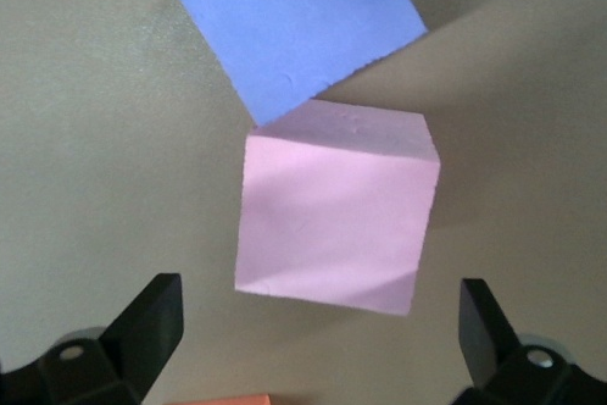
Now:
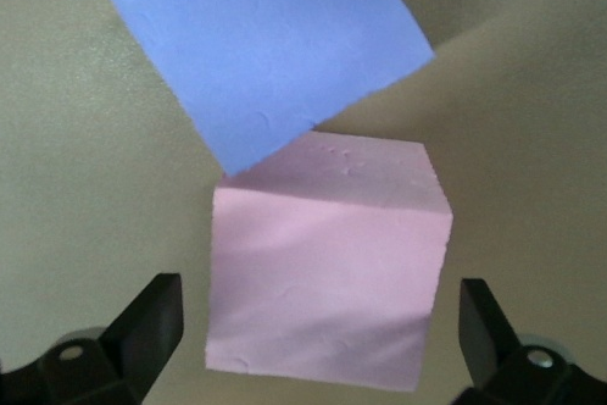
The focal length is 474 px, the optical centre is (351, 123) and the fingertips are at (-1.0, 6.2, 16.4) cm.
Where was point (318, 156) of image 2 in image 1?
[332, 119]
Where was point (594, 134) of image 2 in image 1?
[575, 110]
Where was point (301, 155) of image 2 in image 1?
[318, 117]
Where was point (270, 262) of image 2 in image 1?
[289, 200]
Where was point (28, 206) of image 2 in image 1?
[84, 162]
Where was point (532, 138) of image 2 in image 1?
[519, 112]
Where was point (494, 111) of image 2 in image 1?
[485, 87]
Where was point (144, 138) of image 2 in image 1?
[183, 105]
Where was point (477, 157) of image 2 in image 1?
[470, 128]
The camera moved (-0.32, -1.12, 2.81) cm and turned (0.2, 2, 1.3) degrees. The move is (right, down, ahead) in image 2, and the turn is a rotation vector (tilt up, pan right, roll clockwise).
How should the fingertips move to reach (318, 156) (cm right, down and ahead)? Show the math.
In image 1: (332, 119)
Lens distortion: small
Corrected for the turn = (332, 119) rotated by (-0.2, -2, -1.3) degrees = (315, 121)
Disparity in y = 121 − 156 = -35 px
Pixels from centre = 121 − 123 = -2 px
Depth = (focal length × move down − pixels from centre × move ahead) / disparity = (474 × (-1.12) − (-2) × 2.81) / (-35) = (-530.88 − (-5.62)) / (-35) = -525.26 / (-35) = 15.0 cm
Right of the camera = (x − centre x) × depth / focal length = (318 − 351) × 15.0 / 474 = -1.0 cm
Down from the camera = (y − centre y) × depth / focal length = (156 − 123) × 15.0 / 474 = 1.0 cm
Offset = (right, down, depth) − fingertips = (-1.0, 1.0, 15.0) − (-1.0, 6.2, 16.4) = (0.0, -5.2, -1.4) cm
Between the fingers? no
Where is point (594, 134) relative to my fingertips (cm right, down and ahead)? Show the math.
In image 1: (575, 110)
Lens distortion: small
Corrected for the turn = (575, 110) rotated by (-0.2, -2, -1.3) degrees = (555, 107)
Disparity in x = 555 − 594 = -39 px
Pixels from centre = 555 − 351 = 204 px
Depth = (focal length × move right − pixels from centre × move ahead) / disparity = (474 × (-0.32) − 204 × 2.81) / (-39) = (-151.68 − 573.24) / (-39) = -724.92 / (-39) = 18.6 cm
Right of the camera = (x − centre x) × depth / focal length = (594 − 351) × 18.6 / 474 = 9.5 cm
Down from the camera = (y − centre y) × depth / focal length = (134 − 123) × 18.6 / 474 = 0.4 cm
Offset = (right, down, depth) − fingertips = (9.5, 0.4, 18.6) − (-1.0, 6.2, 16.4) = (10.5, -5.8, 2.2) cm
Between the fingers? no
